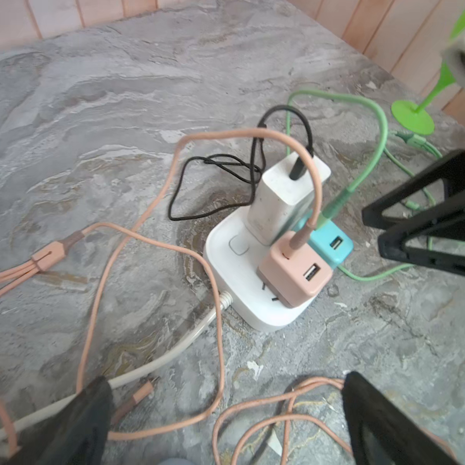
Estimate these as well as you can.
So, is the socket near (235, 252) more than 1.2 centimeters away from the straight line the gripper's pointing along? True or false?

true

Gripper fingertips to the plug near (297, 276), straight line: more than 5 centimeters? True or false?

true

